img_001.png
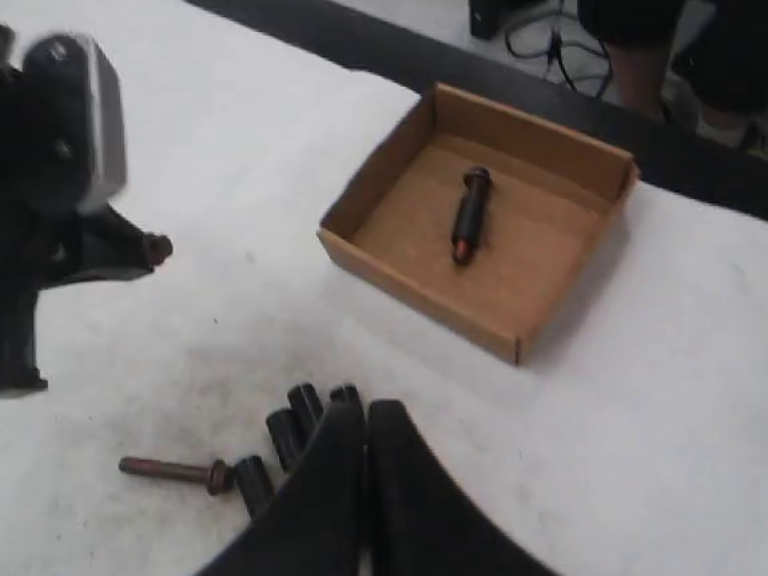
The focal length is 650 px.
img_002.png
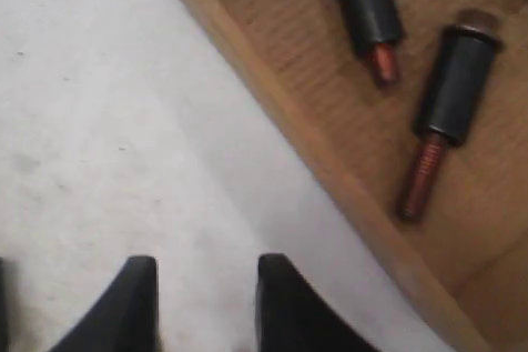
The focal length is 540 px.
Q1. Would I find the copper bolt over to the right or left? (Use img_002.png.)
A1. right

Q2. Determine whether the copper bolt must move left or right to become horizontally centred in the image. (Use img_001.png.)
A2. right

